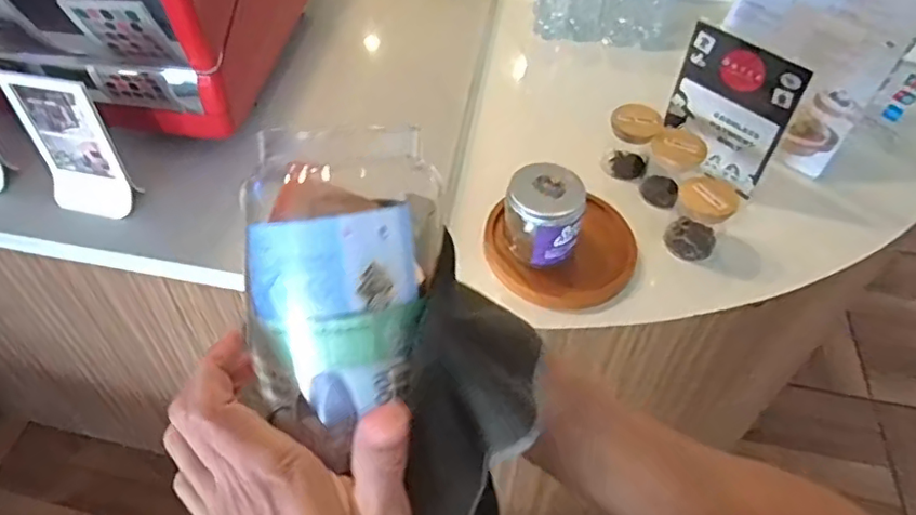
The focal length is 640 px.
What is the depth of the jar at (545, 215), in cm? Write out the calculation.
Opposite edges: (545, 161), (545, 268)
Physical size ~ 12.8 cm
Size in the image = 268 - 161 = 107 px
Distance from the camera = focal length * physical size / size in the image = 640 * 12.8 / 107 = 76.6 cm
